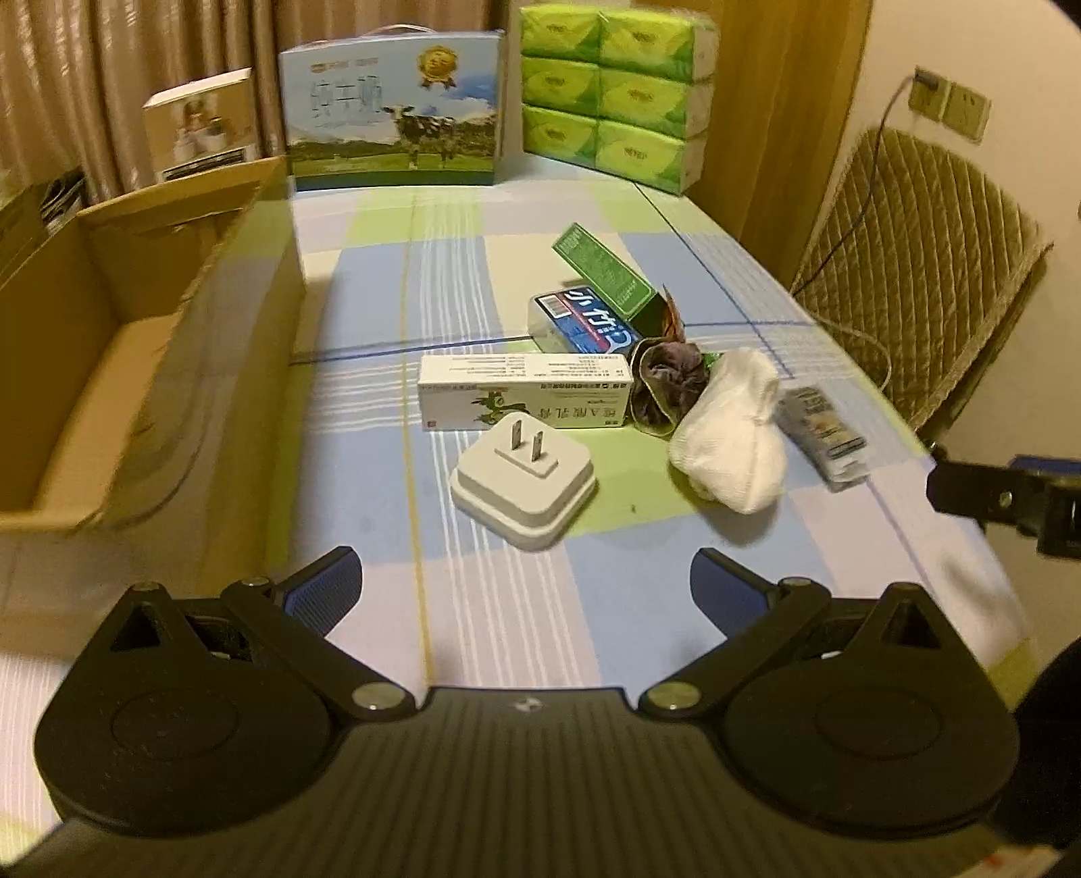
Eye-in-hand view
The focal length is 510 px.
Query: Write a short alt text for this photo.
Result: A robot gripper faces a checked tablecloth scattered with small household items beside a cardboard box.
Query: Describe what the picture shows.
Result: A black two-fingered gripper is over a table with a pastel checked cloth, where a white plug, small boxes, a bundled white cloth item and a grey packet lie near a cardboard box, with a milk case and green tissue packs behind.
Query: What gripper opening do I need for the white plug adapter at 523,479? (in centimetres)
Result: 6.5
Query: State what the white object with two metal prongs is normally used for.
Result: Plugging into a power outlet.
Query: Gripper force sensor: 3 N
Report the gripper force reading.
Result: The gripper force reading is 3 N.
